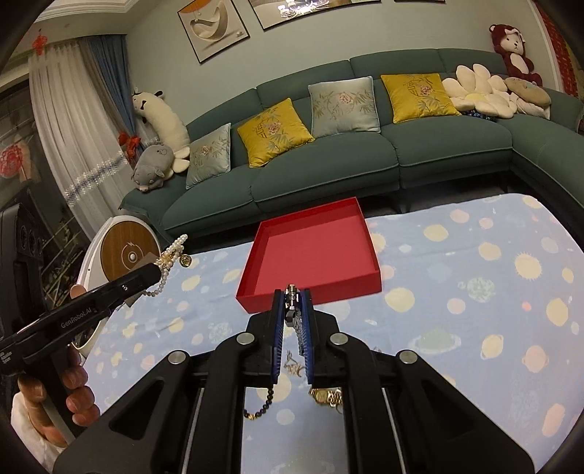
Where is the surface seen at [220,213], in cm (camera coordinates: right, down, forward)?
(-38.5, -12.2, 115.3)

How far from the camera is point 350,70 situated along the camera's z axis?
47.16 inches

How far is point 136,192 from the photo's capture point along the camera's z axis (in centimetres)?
126.9

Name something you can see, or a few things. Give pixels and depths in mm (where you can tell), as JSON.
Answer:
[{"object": "silver metal watch", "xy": [292, 306], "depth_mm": 117}, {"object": "dark bead bracelet", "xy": [261, 403]}, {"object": "gold watch", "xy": [325, 396], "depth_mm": 219}, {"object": "red tray", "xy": [314, 255], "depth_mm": 460}, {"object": "thin gold chain", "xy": [294, 365]}]

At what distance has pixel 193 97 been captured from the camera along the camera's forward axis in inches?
60.63

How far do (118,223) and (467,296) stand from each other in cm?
151.7

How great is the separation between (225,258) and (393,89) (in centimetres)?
131.3

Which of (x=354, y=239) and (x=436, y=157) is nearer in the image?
(x=354, y=239)

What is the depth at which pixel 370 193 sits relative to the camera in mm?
1010

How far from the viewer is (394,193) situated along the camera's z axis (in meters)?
1.062

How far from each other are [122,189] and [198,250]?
32.54 inches

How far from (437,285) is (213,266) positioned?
1.682 feet

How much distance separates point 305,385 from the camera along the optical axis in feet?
0.817

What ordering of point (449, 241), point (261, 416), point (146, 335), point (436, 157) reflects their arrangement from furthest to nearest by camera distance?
point (436, 157) → point (146, 335) → point (449, 241) → point (261, 416)

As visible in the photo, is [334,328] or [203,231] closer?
[334,328]

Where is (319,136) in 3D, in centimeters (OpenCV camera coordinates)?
(16.4, -60.7, 125.5)

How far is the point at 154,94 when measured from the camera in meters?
1.513

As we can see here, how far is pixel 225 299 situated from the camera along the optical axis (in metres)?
0.443
